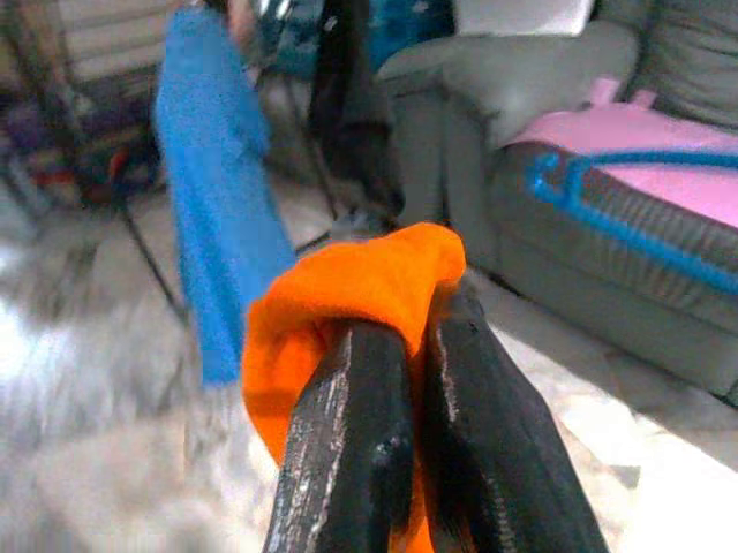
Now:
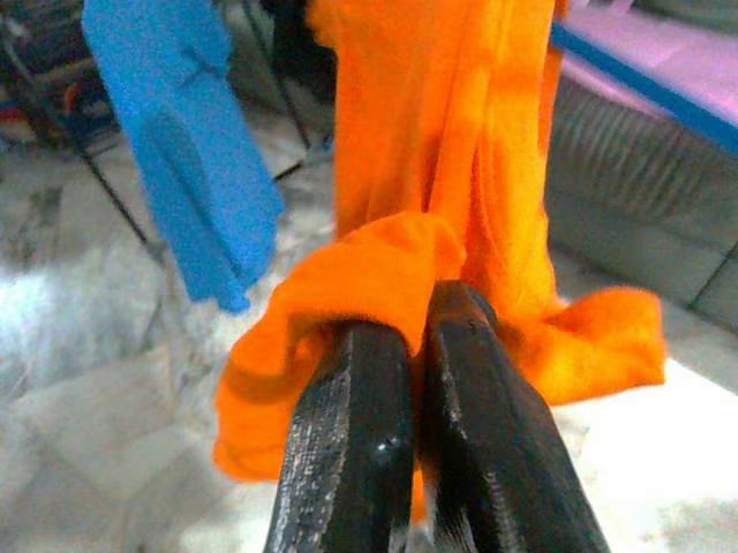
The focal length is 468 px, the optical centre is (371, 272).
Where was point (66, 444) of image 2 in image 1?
[71, 508]
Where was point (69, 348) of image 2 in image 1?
[87, 405]
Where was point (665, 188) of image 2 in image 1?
[696, 277]
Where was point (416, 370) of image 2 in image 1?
on the gripper
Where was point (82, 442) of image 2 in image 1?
[88, 508]
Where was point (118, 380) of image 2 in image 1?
[132, 442]
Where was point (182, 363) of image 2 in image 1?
[199, 429]
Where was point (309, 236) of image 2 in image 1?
hidden
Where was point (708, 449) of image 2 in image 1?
out of view
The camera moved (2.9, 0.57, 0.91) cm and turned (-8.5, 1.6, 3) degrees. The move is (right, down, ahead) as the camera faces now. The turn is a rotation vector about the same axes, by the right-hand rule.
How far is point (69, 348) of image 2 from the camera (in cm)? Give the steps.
Same point in image 1: (87, 405)
Lens distortion: small
Without the rotation = (87, 405) rotated by (8.5, -1.6, -3) degrees = (84, 349)
Disparity in x = 84 - 69 = 15 px
Pixels from centre = 84 - 371 = -287 px
Depth = (focal length * move right - pixels from centre * move ahead) / disparity = (468 * 2.9 - (-287) * 0.91) / 15 = (1357.2 - (-261.17)) / 15 = 1618.37 / 15 = 107.9 cm
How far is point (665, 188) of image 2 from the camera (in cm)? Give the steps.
Same point in image 1: (696, 277)
Lens distortion: small
Without the rotation = (696, 277) rotated by (8.5, -1.6, -3) degrees = (679, 191)
Disparity in x = 679 - 665 = 14 px
Pixels from centre = 679 - 371 = 308 px
Depth = (focal length * move right - pixels from centre * move ahead) / disparity = (468 * 2.9 - 308 * 0.91) / 14 = (1357.2 - 280.28) / 14 = 1076.92 / 14 = 76.9 cm
